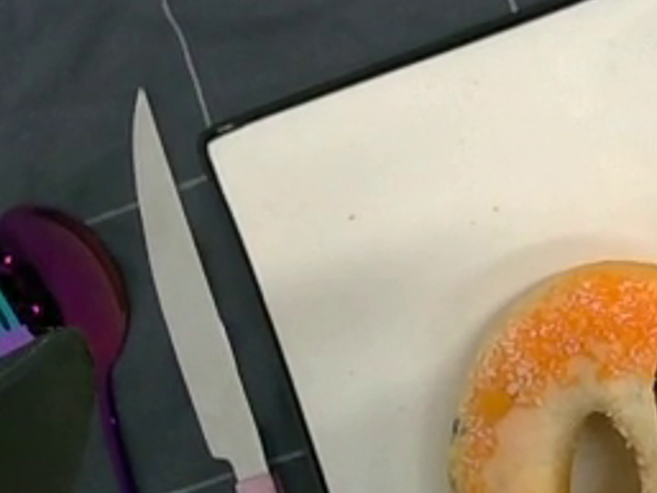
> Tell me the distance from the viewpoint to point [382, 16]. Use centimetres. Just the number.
28.1
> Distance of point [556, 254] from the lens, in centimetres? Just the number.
26.3
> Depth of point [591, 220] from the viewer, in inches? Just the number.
10.2
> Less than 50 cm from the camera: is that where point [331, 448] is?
Yes.
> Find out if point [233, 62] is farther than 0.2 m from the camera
Yes.
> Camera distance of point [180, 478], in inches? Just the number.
12.3
